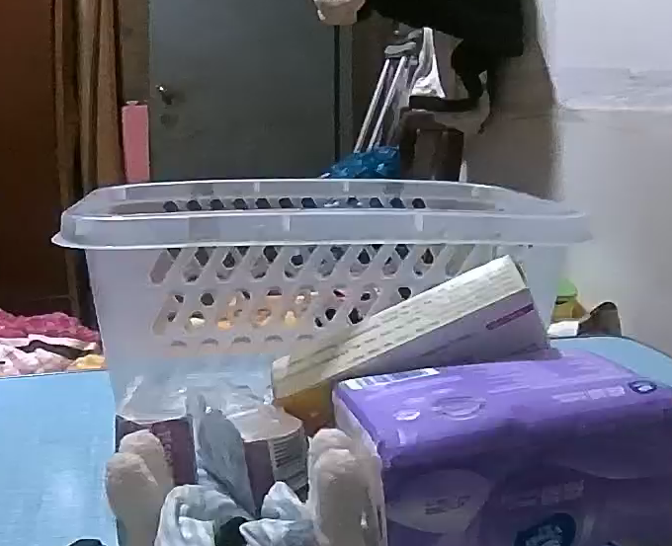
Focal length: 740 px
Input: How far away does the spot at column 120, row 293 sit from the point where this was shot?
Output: 35 cm
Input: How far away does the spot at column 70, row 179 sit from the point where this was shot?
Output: 252 cm
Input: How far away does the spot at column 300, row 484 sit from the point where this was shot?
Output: 30 cm
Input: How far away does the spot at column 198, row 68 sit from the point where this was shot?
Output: 275 cm
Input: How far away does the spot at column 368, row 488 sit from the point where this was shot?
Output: 24 cm
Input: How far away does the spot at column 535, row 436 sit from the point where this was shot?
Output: 24 cm
